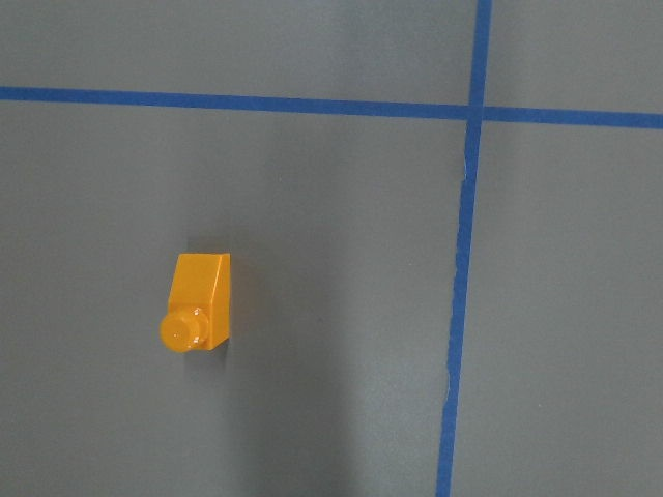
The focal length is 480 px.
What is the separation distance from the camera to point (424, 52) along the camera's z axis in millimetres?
330

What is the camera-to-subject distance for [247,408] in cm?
35.4

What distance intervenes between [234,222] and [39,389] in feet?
0.661

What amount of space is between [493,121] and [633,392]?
21.0 cm

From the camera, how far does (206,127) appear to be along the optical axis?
346 millimetres

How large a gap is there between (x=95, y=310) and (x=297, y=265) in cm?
15.8

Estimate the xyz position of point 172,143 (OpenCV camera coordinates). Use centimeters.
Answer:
(-11.7, -7.5, 34.9)

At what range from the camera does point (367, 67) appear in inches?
13.13

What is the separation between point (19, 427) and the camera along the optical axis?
1.215 feet

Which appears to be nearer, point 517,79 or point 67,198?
point 517,79

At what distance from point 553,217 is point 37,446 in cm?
42.0

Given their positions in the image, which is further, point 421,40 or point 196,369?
point 196,369

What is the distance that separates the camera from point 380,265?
0.340m

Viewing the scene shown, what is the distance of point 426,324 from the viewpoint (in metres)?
0.339

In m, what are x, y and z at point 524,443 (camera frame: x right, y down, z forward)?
(0.135, 0.139, 0.337)

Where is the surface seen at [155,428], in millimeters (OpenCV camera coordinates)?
(-133, 137, 361)

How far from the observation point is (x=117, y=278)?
358 mm

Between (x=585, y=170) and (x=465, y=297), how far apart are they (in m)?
0.118

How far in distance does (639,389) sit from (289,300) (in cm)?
25.0

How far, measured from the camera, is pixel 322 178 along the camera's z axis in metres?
0.340
